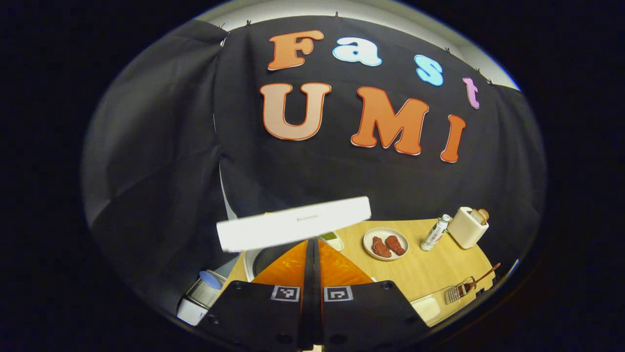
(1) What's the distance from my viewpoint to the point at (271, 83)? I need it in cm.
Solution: 51.2 cm
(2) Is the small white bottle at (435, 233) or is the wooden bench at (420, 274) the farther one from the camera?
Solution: the small white bottle
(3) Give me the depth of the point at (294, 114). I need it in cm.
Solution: 55.9 cm
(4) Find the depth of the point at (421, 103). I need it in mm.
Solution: 470 mm
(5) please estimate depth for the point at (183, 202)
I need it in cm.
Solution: 51.7 cm
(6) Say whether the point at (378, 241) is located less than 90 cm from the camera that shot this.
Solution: yes
